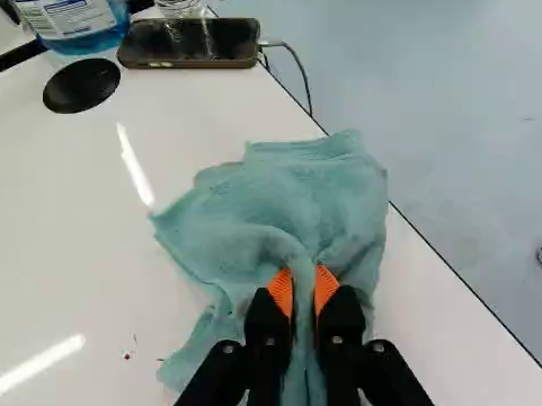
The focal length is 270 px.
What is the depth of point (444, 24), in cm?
160.2
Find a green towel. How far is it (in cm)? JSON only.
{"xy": [319, 195], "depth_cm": 17.5}
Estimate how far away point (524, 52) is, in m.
1.507
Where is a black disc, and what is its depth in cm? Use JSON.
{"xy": [81, 85], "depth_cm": 30.5}
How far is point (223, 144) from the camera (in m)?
0.271
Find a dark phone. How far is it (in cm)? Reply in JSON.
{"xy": [189, 43], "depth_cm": 31.7}
